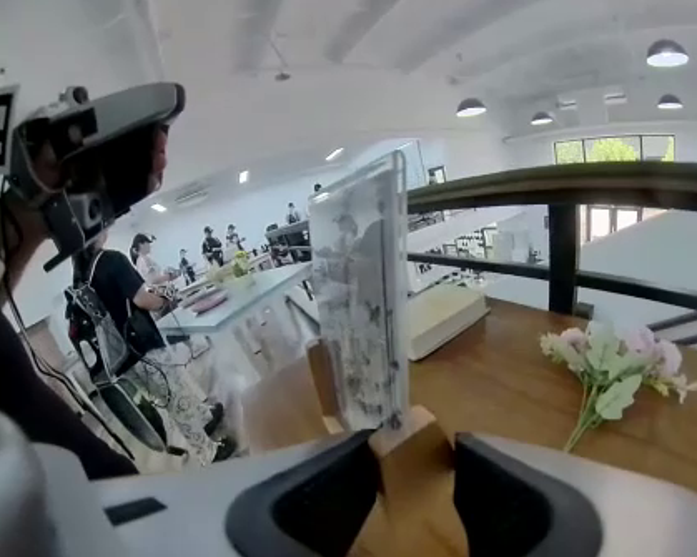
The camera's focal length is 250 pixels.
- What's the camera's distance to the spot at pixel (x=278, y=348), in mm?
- It's about 2516 mm away.
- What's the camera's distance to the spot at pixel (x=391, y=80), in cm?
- 431.7 cm, roughly.
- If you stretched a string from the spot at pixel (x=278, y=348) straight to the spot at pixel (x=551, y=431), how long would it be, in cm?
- Looks like 255.1 cm.
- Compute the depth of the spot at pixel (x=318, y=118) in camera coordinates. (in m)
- Estimated at 4.239 m.
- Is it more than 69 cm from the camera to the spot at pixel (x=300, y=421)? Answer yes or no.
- No
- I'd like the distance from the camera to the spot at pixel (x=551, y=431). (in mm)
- That's 196 mm.
